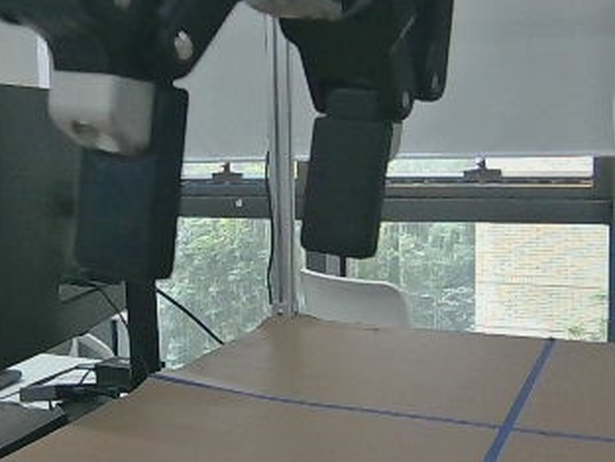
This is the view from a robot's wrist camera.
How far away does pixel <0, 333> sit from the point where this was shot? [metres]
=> about 0.972 m
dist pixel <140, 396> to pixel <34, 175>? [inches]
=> about 11.0 in
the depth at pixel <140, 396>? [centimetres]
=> about 98.3 cm
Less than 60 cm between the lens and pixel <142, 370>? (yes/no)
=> no
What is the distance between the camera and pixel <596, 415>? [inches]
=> about 37.1 in
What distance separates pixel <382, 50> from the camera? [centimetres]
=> about 24.3 cm
